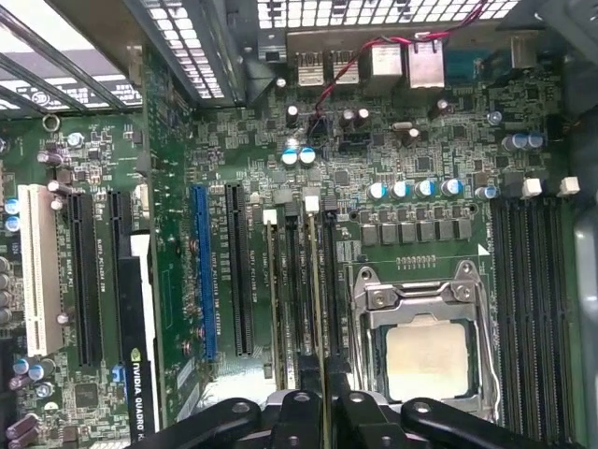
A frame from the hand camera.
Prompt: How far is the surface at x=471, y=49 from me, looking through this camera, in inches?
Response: Roughly 7.4 in.

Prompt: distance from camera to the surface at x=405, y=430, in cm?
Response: Roughly 10.5 cm.

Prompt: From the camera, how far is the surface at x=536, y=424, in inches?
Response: Roughly 7.9 in.

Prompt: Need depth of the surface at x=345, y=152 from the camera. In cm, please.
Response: Roughly 20.2 cm.

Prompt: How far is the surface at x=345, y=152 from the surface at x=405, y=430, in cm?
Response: Roughly 13.9 cm.

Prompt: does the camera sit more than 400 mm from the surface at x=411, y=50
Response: No.

